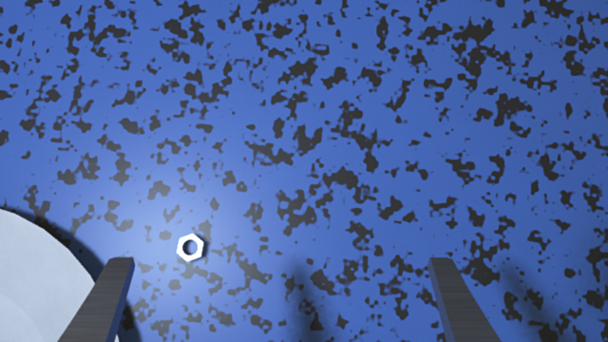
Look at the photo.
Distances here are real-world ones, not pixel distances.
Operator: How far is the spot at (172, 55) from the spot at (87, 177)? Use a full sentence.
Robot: Between the spot at (172, 55) and the spot at (87, 177), the distance is 8.3 centimetres.
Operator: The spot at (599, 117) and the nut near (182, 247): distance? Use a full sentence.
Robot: A straight line from the spot at (599, 117) to the nut near (182, 247) would be 24.1 centimetres long.
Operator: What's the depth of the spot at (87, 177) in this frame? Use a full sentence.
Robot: Looking through the camera, the spot at (87, 177) is about 28.0 centimetres away.
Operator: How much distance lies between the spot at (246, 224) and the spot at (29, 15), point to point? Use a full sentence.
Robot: The actual distance between the spot at (246, 224) and the spot at (29, 15) is close to 17.8 centimetres.
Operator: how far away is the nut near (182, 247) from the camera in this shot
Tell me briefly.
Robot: The camera depth at the nut near (182, 247) is 26.9 centimetres.
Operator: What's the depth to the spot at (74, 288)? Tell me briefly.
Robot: The depth of the spot at (74, 288) is 25.4 centimetres.
